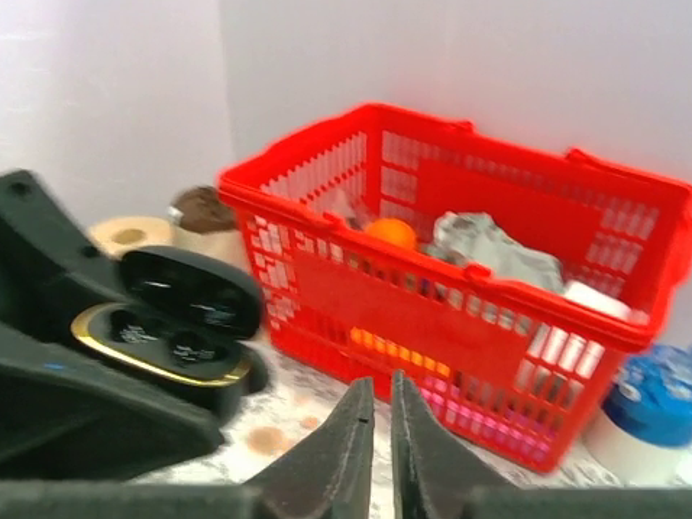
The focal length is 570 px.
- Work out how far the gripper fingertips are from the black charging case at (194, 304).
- 7.0 centimetres
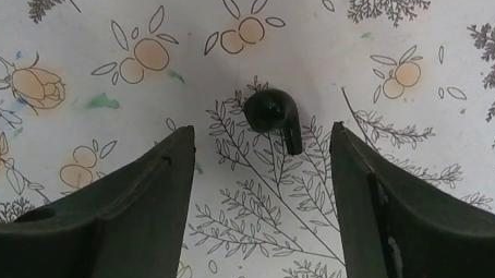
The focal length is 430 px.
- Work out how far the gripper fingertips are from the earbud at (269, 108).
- 1.0 centimetres
